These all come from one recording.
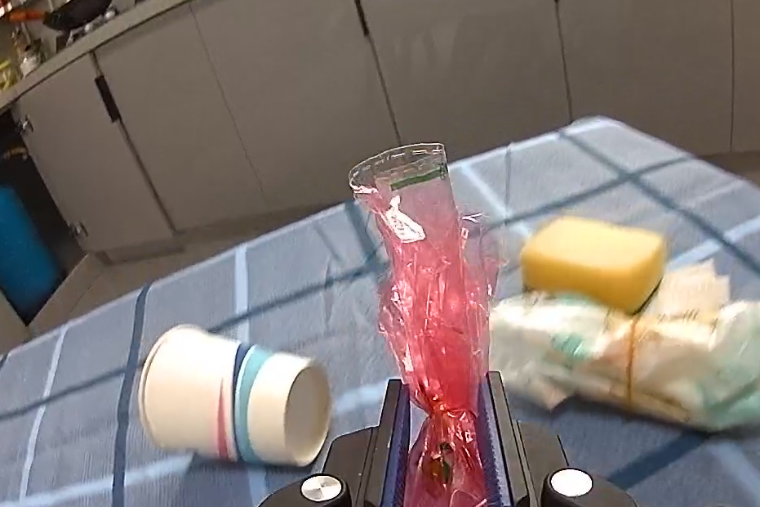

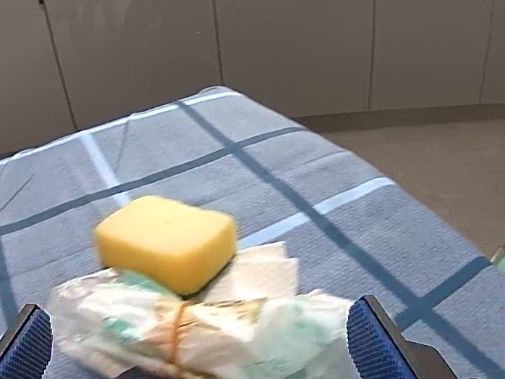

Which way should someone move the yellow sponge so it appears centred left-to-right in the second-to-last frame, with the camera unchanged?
Left

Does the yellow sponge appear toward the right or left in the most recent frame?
Left

